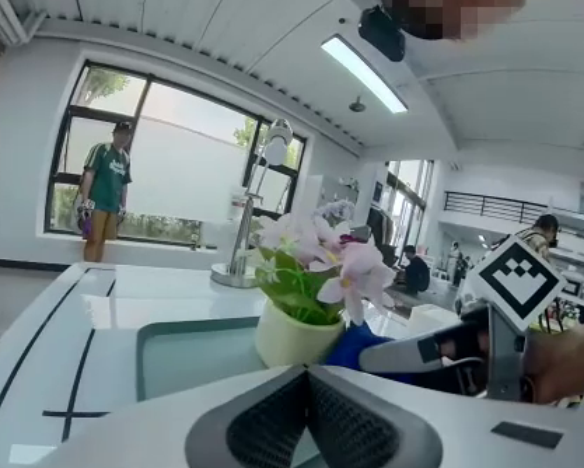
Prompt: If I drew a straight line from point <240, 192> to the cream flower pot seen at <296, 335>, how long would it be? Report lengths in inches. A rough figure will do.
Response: Roughly 104 in.

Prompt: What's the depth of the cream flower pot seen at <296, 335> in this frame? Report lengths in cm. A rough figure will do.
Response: Roughly 21 cm.

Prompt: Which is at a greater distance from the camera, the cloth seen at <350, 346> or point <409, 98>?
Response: Point <409, 98>.

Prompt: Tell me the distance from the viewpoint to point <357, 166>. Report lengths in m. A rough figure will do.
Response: Roughly 4.18 m.

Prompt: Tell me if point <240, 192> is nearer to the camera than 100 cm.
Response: No.

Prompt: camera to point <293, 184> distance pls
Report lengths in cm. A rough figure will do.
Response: Roughly 380 cm.

